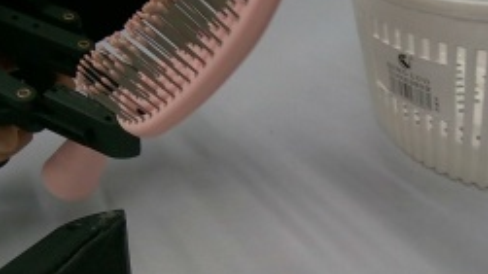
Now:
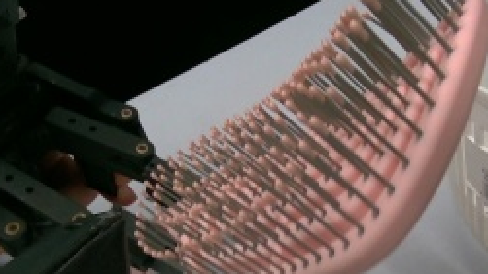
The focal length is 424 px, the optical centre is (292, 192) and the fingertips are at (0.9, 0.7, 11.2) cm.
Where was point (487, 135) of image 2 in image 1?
[385, 27]
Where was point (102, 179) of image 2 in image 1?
[41, 80]
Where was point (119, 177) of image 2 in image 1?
[61, 76]
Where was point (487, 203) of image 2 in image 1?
[395, 98]
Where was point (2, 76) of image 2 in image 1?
out of view
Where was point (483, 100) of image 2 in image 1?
out of view
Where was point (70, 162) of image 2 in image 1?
[10, 66]
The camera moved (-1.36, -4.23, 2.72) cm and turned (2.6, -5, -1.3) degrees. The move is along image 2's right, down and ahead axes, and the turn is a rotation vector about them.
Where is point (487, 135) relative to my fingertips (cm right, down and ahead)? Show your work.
In image 1: (385, 27)
Lens distortion: small
With the camera's turn undone = (385, 27) rotated by (-2.6, 5, 1.3) degrees = (426, 48)
Disparity in y = 48 - 135 = -87 px
Pixels from centre = 48 - 192 = -144 px
Depth = (focal length * move down - pixels from centre * move ahead) / disparity = (424 * (-4.23) - (-144) * 2.72) / (-87) = (-1793.52 - (-391.68)) / (-87) = -1401.84 / (-87) = 16.1 cm
Right of the camera = (x - centre x) * depth / focal length = (487 - 292) * 16.1 / 424 = 7.4 cm
Down from the camera = (y - centre y) * depth / focal length = (135 - 192) * 16.1 / 424 = -2.2 cm
From the fingertips = (right, down, depth) - fingertips = (7.4, -2.2, 16.1) - (0.9, 0.7, 11.2) = (6.5, -2.9, 4.9) cm
Between the fingers? no
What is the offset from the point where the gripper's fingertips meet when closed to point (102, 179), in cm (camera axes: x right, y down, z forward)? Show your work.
In image 1: (41, 80)
Lens distortion: small
With the camera's turn undone = (41, 80) rotated by (-2.6, 5, 1.3) degrees = (93, 100)
Disparity in y = 100 - 179 = -79 px
Pixels from centre = 100 - 192 = -92 px
Depth = (focal length * move down - pixels from centre * move ahead) / disparity = (424 * (-4.23) - (-92) * 2.72) / (-79) = (-1793.52 - (-250.24)) / (-79) = -1543.28 / (-79) = 19.5 cm
Right of the camera = (x - centre x) * depth / focal length = (102 - 292) * 19.5 / 424 = -8.7 cm
Down from the camera = (y - centre y) * depth / focal length = (179 - 192) * 19.5 / 424 = -0.6 cm
From the fingertips = (right, down, depth) - fingertips = (-8.7, -0.6, 19.5) - (0.9, 0.7, 11.2) = (-9.6, -1.3, 8.3) cm
Between the fingers? no
